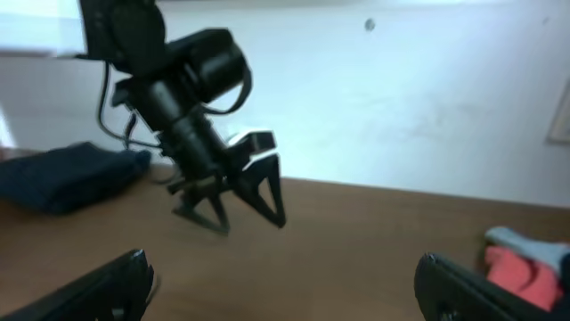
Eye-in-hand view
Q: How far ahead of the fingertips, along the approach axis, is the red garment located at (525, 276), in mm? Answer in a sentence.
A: Along where the gripper points, the separation between its tips and the red garment located at (525, 276) is 200mm.
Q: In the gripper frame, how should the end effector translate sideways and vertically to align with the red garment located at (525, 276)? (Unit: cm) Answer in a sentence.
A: Aligning the claw with the red garment located at (525, 276) in the gripper's own frame takes 30.9cm right and 21.6cm down.
